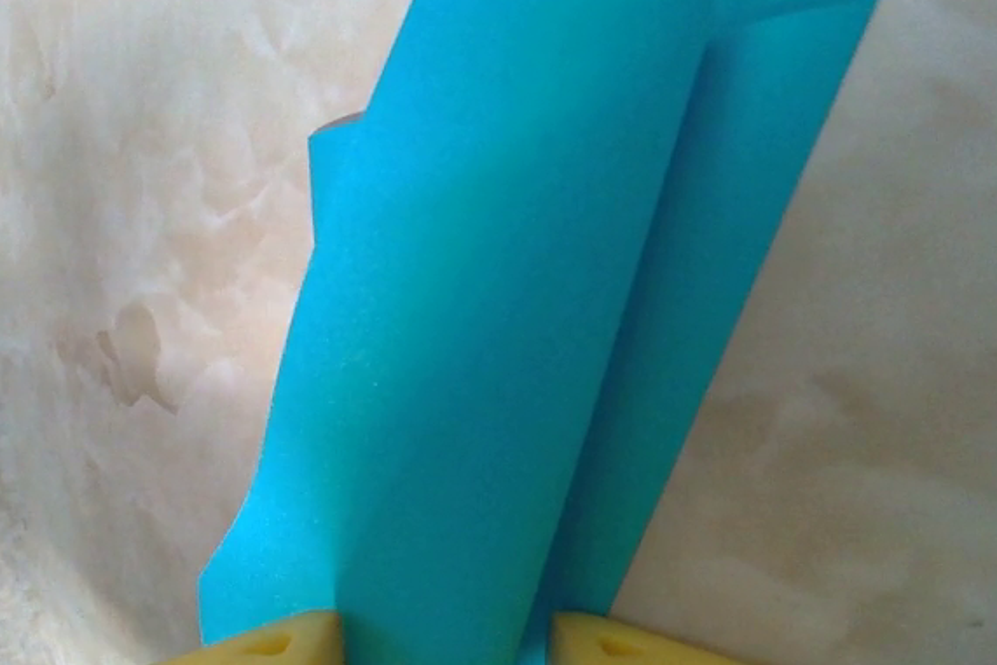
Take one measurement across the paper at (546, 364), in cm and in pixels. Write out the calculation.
Real span ≈ 5.1 cm
Opposite edges: (313, 262), (688, 427)
Apparent span = √((688 - 313)² + (427 - 262)²) = 410 px
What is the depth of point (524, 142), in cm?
7.0
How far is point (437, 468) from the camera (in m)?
0.082
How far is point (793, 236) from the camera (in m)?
0.065
